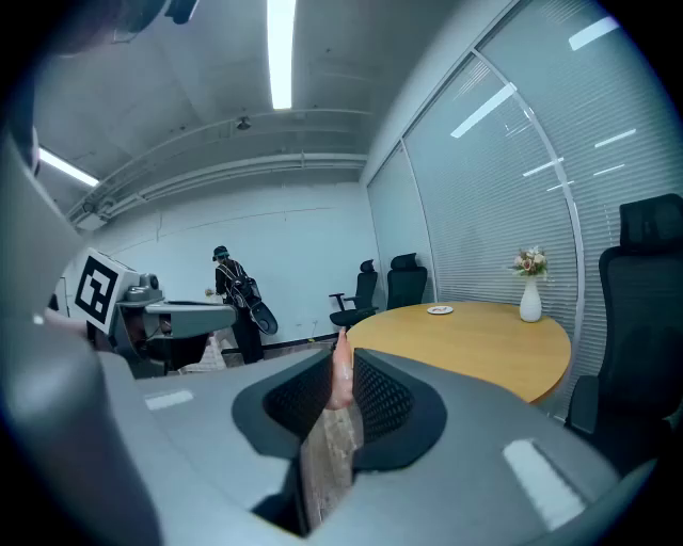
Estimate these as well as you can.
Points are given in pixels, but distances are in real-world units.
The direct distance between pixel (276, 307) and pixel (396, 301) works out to 1.78 m.
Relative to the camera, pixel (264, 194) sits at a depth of 2.38 m.
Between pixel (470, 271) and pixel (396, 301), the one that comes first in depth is pixel (470, 271).
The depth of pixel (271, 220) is 2.40 m.
